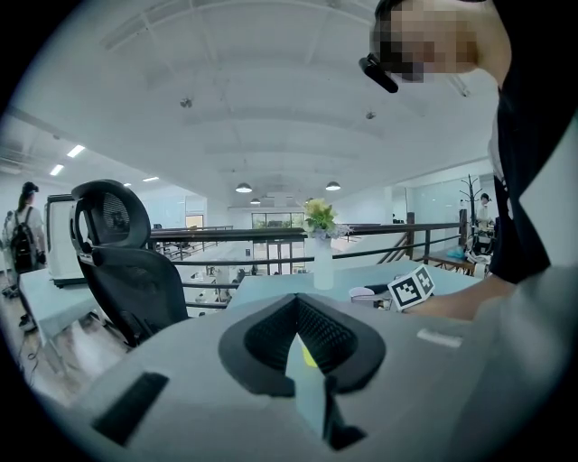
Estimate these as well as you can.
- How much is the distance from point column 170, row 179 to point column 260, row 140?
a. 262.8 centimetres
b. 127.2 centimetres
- a
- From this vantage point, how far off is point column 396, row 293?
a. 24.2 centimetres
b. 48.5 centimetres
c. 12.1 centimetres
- a
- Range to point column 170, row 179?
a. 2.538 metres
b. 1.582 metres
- a
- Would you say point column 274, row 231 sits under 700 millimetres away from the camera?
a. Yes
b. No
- b
